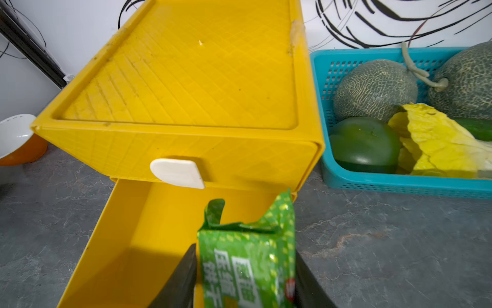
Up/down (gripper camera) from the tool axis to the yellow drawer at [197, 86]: up
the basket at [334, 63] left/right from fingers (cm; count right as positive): +18.3
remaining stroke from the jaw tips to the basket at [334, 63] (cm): 32.1
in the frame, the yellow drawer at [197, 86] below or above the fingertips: above
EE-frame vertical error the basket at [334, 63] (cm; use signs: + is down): -8.5
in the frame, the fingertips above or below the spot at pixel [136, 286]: above
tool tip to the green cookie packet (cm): 3.6
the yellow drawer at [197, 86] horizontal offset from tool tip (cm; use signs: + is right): -3.3
